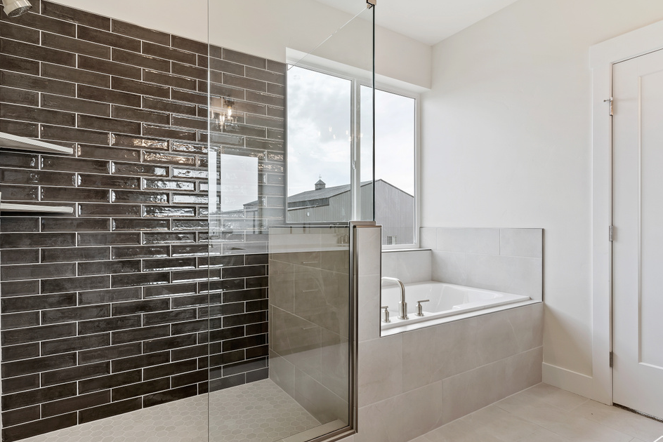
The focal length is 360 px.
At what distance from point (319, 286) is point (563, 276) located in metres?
1.86

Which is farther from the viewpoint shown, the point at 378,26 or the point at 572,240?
the point at 378,26

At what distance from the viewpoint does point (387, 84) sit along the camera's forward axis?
3.35 m

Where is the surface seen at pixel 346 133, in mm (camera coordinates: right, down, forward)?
(68, -407, 1702)

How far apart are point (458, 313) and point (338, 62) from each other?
1561 mm

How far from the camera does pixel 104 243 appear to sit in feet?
6.63

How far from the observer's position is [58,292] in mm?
1895

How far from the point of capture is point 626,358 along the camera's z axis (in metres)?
2.24

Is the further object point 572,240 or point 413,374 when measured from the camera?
point 572,240

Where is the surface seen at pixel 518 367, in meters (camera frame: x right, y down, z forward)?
(1.24, 0.98, 2.44)

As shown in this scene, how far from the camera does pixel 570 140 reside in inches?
99.0

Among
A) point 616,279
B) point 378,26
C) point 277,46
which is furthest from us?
point 378,26

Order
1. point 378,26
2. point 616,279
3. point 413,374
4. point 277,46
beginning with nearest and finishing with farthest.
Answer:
point 277,46 < point 413,374 < point 616,279 < point 378,26

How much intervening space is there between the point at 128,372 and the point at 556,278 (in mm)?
2828

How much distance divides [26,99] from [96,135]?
1.10 ft

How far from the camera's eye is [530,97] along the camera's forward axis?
274 centimetres

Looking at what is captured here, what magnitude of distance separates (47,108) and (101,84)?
0.30 meters

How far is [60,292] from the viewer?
190cm

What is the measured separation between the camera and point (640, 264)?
7.22 ft

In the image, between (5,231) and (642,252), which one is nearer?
(5,231)

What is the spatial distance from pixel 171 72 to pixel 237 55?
1071 mm

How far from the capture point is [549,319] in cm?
261

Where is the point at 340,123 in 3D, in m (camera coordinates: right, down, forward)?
(0.04, -0.45, 1.69)
